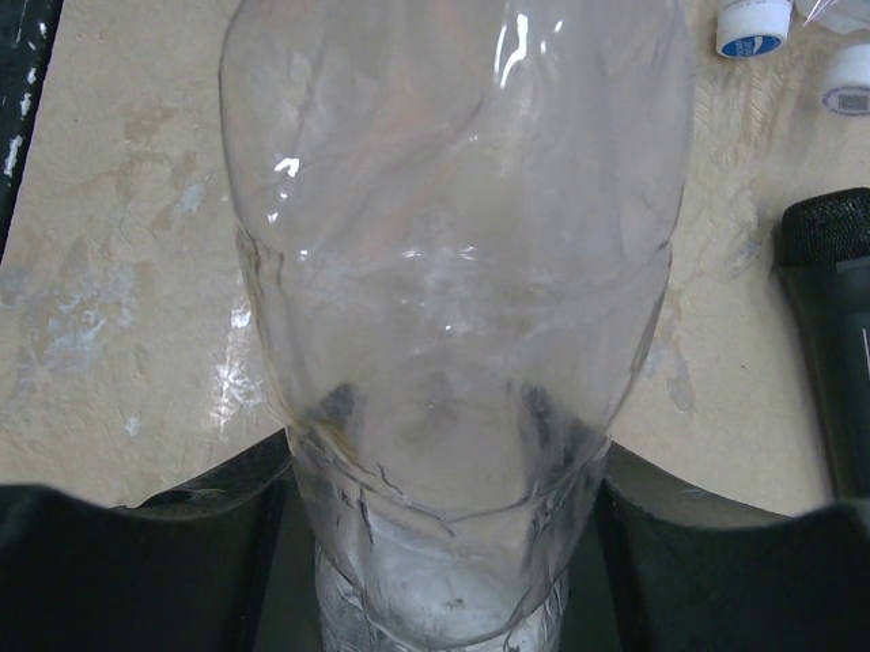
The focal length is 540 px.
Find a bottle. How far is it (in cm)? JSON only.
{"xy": [457, 170], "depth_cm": 25.7}
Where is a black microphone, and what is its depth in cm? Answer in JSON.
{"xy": [825, 230], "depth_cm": 24.2}
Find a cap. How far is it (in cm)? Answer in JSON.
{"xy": [753, 26], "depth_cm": 24.0}
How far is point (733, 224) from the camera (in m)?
0.275
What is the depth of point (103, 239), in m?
0.242
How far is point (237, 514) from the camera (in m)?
0.064
